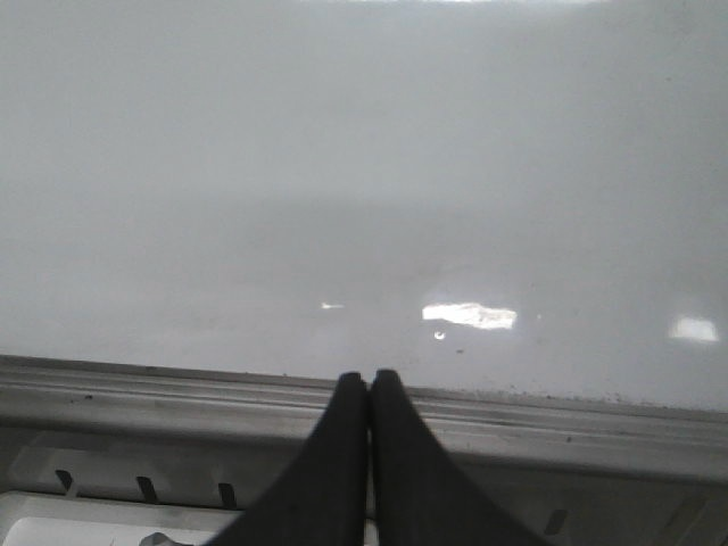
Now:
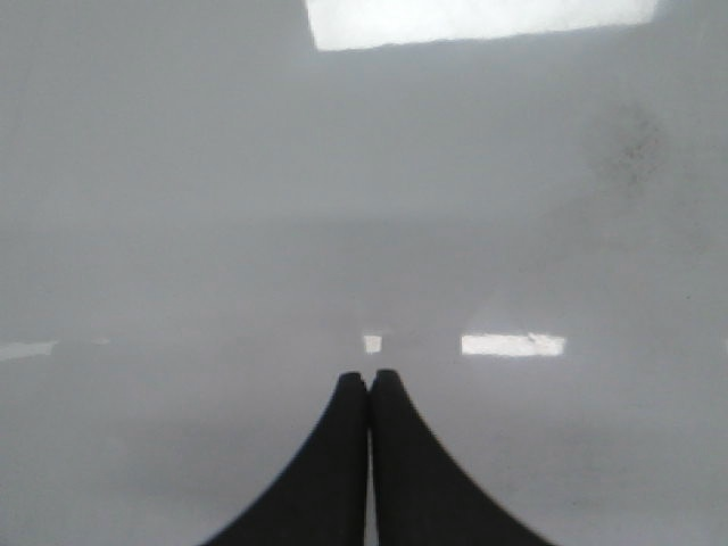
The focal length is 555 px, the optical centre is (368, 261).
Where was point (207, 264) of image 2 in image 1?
[155, 36]
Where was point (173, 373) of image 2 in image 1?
[111, 153]
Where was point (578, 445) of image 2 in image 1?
[537, 249]
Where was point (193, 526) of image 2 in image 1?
[127, 315]
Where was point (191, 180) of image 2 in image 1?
out of view
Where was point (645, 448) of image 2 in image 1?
[604, 255]
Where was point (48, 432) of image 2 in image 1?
out of view
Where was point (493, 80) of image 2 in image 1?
out of view
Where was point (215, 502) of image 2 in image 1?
[152, 293]
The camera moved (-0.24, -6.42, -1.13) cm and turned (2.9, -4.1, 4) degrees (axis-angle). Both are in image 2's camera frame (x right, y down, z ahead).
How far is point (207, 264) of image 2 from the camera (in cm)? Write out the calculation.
Same point in image 1: (155, 36)
Lens distortion: small
Without the rotation = (155, 36) rotated by (-2.9, 4.1, -4) degrees = (189, 86)
Shift in y = 86 - 264 = -178 px
Pixels from centre = 86 - 261 = -175 px
Depth = (focal length * move down - pixels from centre * move ahead) / shift = (555 * (-6.42) - (-175) * (-1.13)) / (-178) = (-3563.1 - 197.75) / (-178) = -3760.85 / (-178) = 21.1 cm
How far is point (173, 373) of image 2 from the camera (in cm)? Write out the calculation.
Same point in image 1: (111, 153)
Lens distortion: small
Without the rotation = (111, 153) rotated by (-2.9, 4.1, -4) degrees = (154, 201)
Shift in y = 201 - 373 = -172 px
Pixels from centre = 201 - 261 = -60 px
Depth = (focal length * move down - pixels from centre * move ahead) / shift = (555 * (-6.42) - (-60) * (-1.13)) / (-172) = (-3563.1 - 67.8) / (-172) = -3630.9 / (-172) = 21.1 cm
